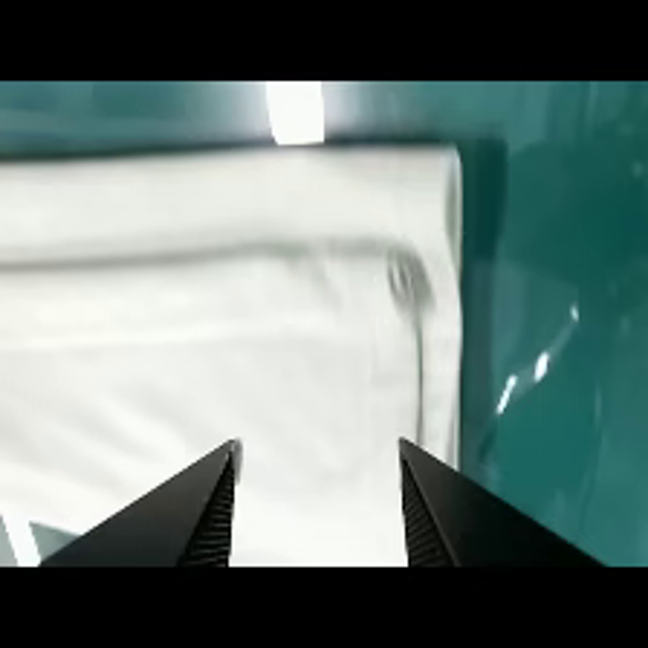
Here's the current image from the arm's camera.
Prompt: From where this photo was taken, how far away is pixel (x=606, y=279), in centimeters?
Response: Approximately 22.4 cm.

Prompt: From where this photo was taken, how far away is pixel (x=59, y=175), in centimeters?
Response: Approximately 27.1 cm.

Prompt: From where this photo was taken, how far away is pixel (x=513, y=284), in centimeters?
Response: Approximately 23.5 cm.

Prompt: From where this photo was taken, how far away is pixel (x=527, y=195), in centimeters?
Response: Approximately 22.0 cm.

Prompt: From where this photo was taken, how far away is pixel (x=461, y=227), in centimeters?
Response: Approximately 23.1 cm.

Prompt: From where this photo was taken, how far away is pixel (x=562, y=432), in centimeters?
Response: Approximately 25.6 cm.

